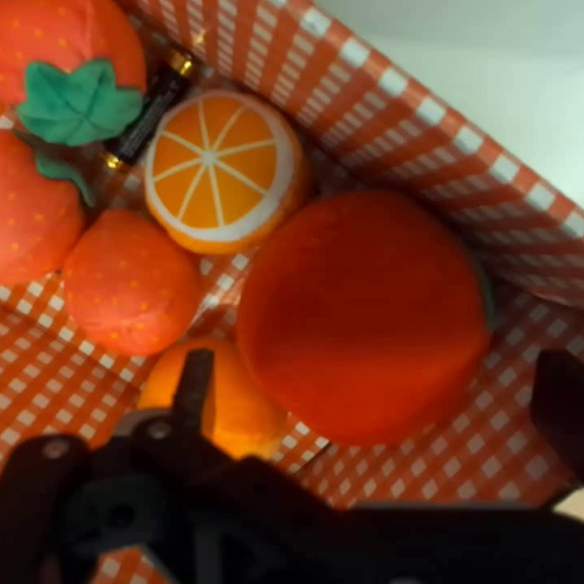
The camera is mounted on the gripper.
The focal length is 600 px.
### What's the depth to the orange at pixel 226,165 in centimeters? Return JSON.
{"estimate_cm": 19.0}

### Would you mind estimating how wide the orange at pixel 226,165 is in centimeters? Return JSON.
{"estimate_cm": 5.4}

